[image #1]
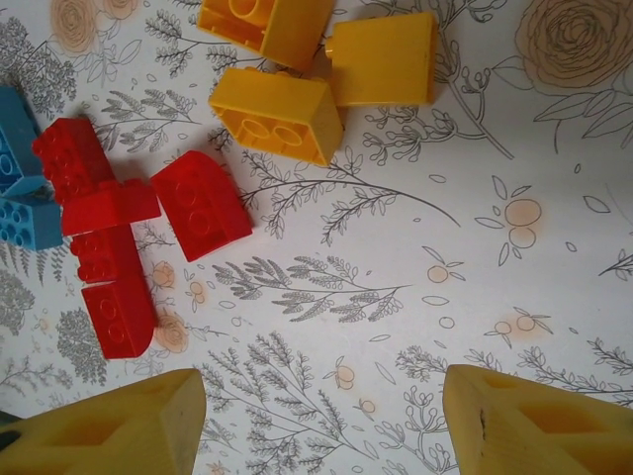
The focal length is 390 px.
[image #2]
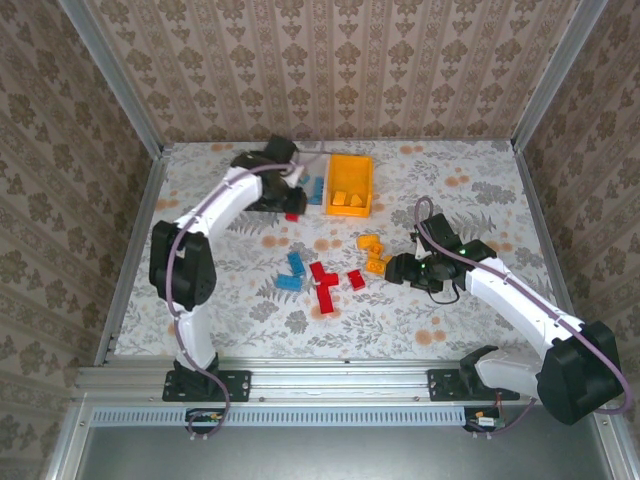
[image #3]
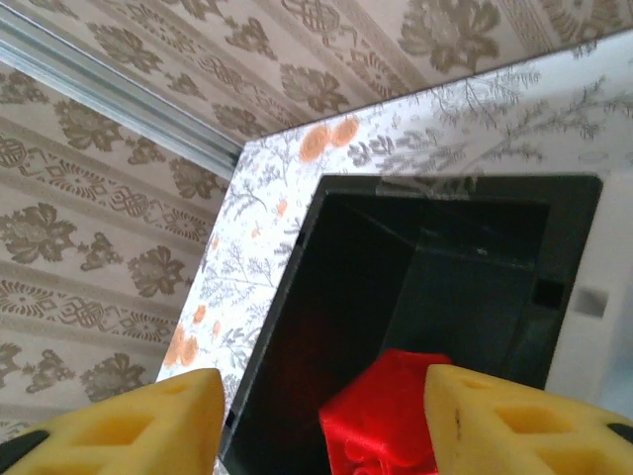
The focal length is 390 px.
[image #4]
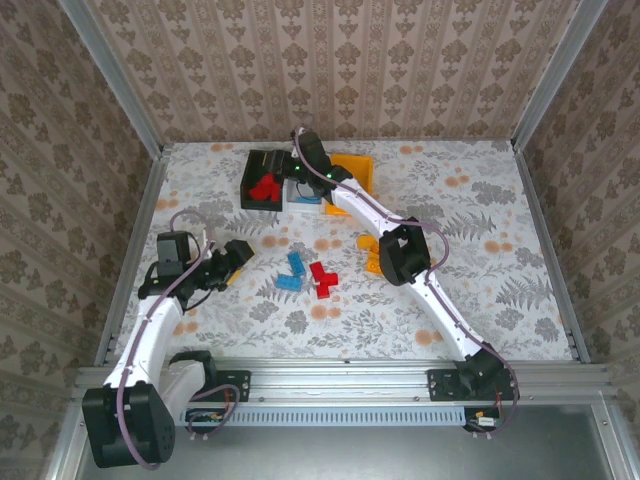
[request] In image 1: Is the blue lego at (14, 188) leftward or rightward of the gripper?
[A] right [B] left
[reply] B
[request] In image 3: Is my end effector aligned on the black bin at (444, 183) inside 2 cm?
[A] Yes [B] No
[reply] B
